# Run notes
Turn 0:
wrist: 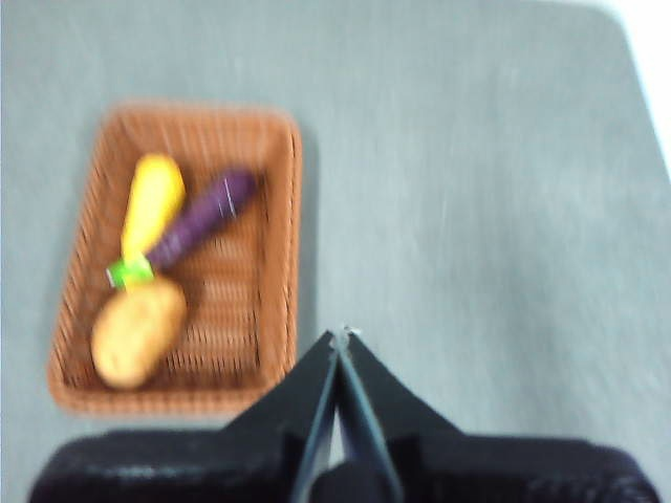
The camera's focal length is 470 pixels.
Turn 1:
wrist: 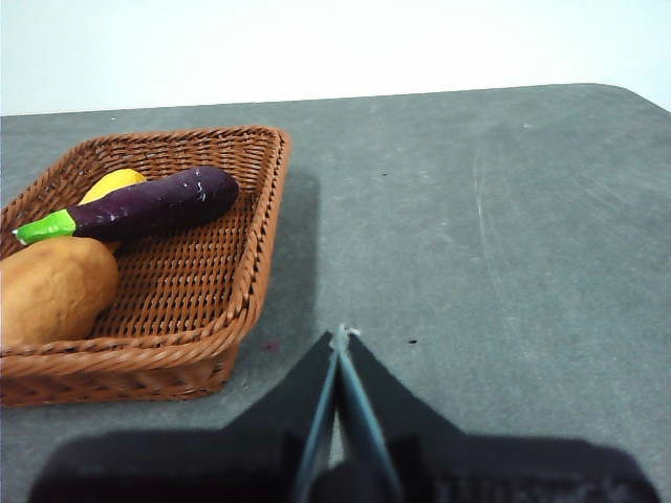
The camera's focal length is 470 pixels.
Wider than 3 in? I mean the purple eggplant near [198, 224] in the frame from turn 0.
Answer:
No
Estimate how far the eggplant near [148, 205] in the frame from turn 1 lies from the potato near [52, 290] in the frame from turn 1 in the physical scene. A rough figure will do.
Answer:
The vector from the potato near [52, 290] in the frame from turn 1 to the eggplant near [148, 205] in the frame from turn 1 has a length of 4 in.
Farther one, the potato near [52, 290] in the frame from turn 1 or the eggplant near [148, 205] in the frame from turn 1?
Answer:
Comparing the potato near [52, 290] in the frame from turn 1 with the eggplant near [148, 205] in the frame from turn 1, the object at greater depth is the eggplant.
